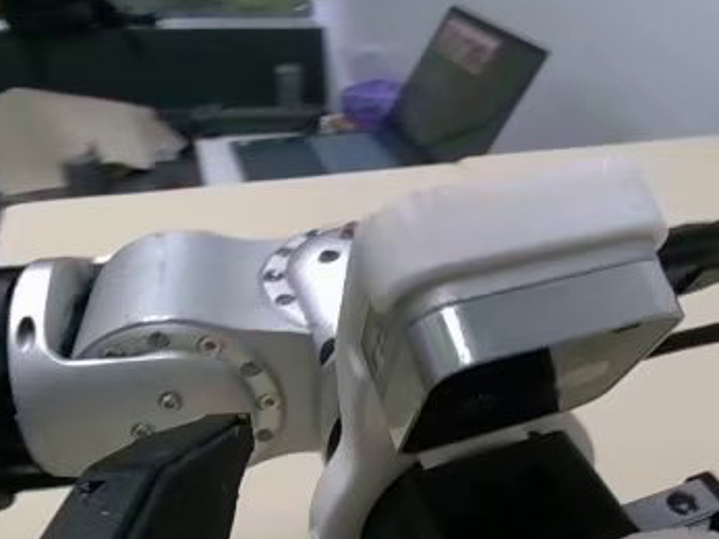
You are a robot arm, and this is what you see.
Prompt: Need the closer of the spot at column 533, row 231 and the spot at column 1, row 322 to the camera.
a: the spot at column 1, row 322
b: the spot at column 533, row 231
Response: b: the spot at column 533, row 231

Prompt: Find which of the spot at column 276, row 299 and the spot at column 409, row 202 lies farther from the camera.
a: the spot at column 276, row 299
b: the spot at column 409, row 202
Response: a: the spot at column 276, row 299

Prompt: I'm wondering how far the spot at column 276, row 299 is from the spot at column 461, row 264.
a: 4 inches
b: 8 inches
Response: a: 4 inches

